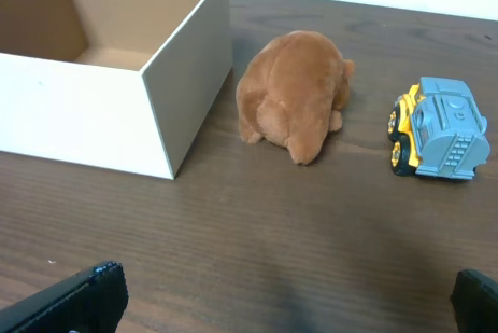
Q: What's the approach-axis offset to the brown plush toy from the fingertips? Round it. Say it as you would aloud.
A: eight inches
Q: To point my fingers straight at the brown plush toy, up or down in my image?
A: up
